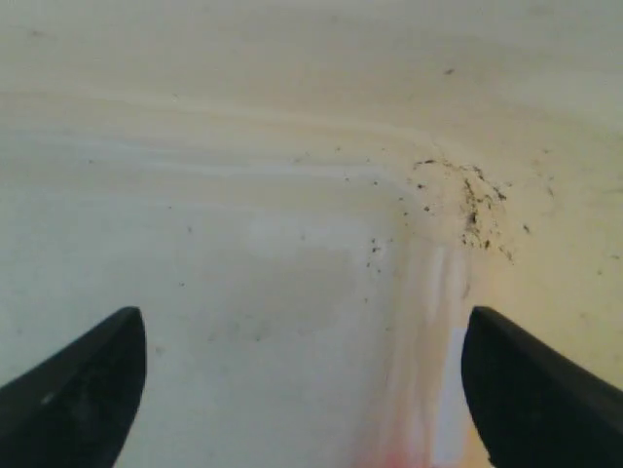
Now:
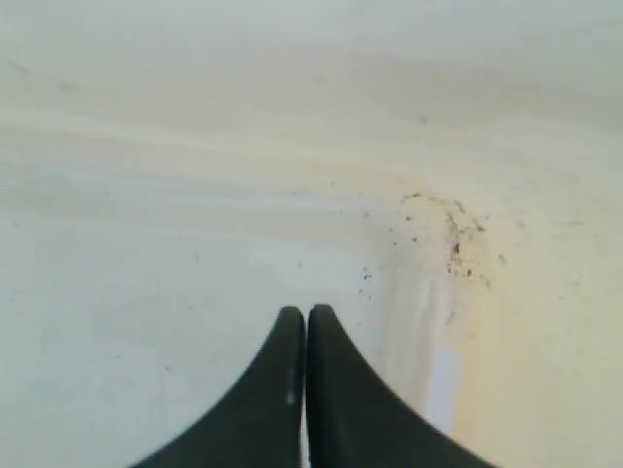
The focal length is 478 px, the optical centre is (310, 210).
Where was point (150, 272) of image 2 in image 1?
[136, 247]
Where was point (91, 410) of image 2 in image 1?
hidden
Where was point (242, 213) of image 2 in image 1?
[238, 181]
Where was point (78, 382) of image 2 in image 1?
hidden
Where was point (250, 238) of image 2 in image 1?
[247, 209]
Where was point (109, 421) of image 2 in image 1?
hidden
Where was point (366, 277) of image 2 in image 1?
[374, 250]
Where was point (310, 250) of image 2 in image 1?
[313, 221]
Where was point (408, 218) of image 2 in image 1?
[420, 187]
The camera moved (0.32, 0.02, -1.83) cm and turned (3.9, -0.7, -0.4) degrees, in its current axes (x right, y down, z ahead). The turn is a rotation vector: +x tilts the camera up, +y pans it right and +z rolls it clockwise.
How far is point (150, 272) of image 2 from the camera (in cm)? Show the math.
Match in image 1: (136, 247)
Lens distortion: small
Without the rotation = (136, 247) rotated by (-3.9, 0.7, 0.4) degrees = (141, 279)
Disparity in x = 141 - 150 = -9 px, too small to triangulate
Depth by eye ≈ 18.3 cm
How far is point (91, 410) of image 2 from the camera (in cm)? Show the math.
Match in image 1: hidden, so can't triangulate
Depth by eye ≈ 17.8 cm
